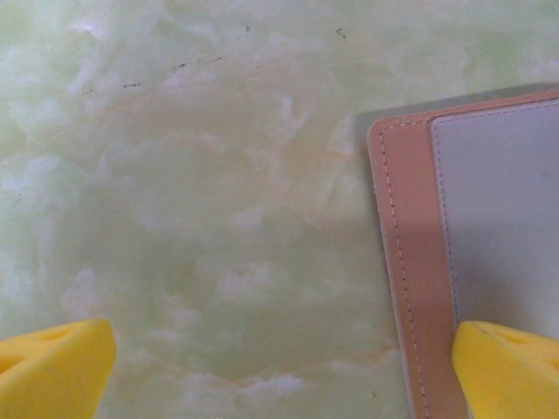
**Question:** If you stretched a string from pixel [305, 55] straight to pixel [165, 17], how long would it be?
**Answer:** 0.047 m

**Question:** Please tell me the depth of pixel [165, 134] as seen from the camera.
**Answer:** 0.106 m

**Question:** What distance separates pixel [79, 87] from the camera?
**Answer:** 0.109 m

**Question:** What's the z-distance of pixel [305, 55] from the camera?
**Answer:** 0.106 m

